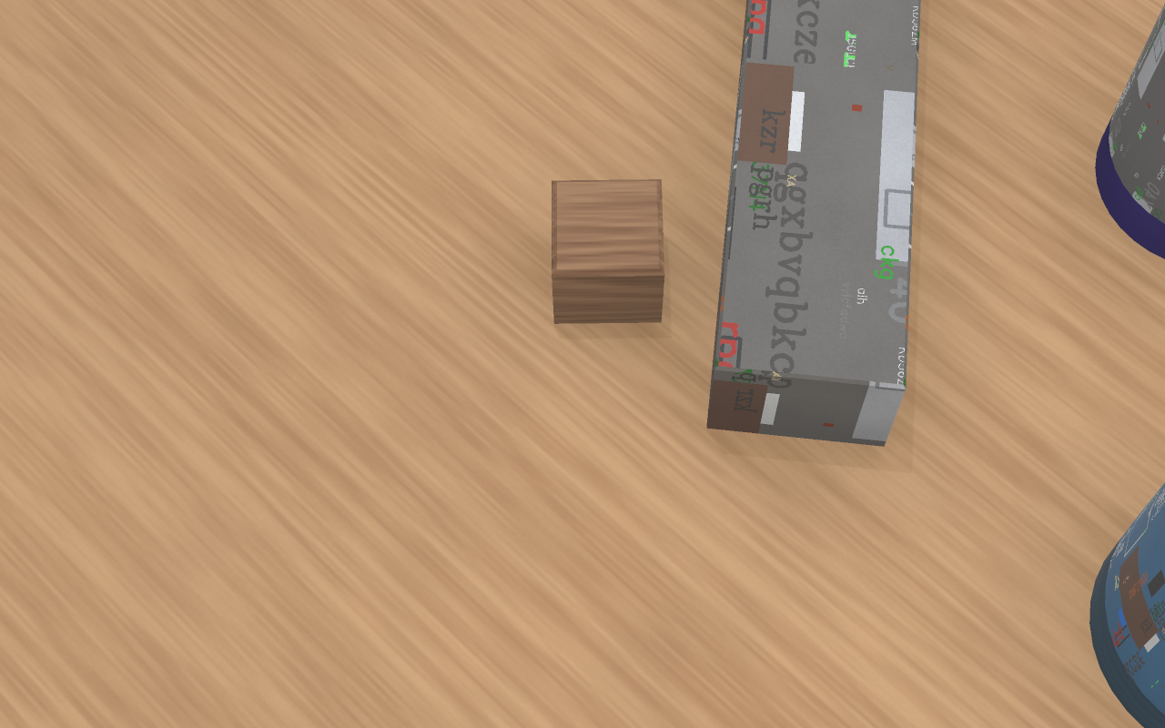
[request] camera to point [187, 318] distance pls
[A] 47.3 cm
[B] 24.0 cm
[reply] [A] 47.3 cm
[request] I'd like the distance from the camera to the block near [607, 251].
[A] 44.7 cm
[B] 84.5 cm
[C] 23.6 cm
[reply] [A] 44.7 cm
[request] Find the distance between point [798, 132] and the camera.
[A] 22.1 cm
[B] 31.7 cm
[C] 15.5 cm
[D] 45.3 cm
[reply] [D] 45.3 cm
